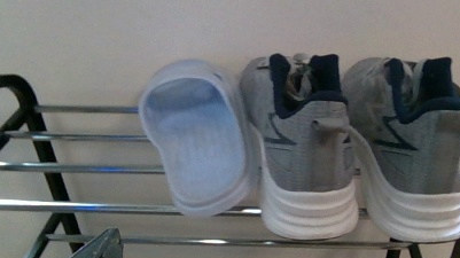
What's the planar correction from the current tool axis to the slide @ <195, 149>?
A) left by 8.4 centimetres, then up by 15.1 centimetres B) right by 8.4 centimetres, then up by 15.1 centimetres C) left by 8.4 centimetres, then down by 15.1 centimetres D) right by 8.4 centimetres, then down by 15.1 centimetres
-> C) left by 8.4 centimetres, then down by 15.1 centimetres
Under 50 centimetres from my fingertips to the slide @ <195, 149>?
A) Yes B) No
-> A) Yes
